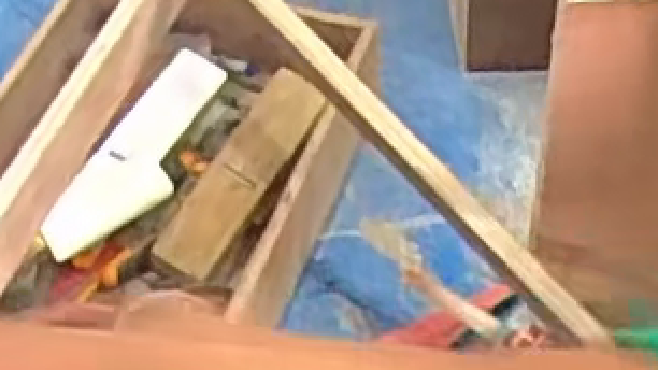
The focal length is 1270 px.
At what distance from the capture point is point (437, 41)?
1.163 m

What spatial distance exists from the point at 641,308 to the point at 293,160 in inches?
10.81

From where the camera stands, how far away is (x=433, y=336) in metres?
0.926

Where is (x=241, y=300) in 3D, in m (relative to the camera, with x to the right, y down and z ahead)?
(-0.060, 0.079, 0.868)

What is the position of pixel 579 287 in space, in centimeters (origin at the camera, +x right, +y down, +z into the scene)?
(16.9, 6.9, 87.9)

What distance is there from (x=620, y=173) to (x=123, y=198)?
0.356 meters

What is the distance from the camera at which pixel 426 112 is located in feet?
3.640

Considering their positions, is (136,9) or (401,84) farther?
(401,84)

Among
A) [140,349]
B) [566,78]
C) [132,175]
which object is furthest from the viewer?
[132,175]

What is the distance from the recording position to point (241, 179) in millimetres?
977

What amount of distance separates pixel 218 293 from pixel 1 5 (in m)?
0.441

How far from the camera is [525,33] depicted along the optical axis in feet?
3.656

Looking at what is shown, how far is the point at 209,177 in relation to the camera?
3.223 ft

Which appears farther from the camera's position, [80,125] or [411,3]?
[411,3]

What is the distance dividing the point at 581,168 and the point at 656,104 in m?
0.067

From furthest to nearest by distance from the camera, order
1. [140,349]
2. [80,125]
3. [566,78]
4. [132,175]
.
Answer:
[132,175], [80,125], [566,78], [140,349]

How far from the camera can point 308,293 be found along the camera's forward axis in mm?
970

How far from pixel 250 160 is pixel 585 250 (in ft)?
0.876

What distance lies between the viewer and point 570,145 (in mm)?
782

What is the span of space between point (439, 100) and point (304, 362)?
83.2 centimetres

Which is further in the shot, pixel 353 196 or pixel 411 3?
pixel 411 3

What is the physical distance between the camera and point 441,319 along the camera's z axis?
92.7 cm

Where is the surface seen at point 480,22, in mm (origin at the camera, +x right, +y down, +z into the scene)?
(130, -140, 1108)
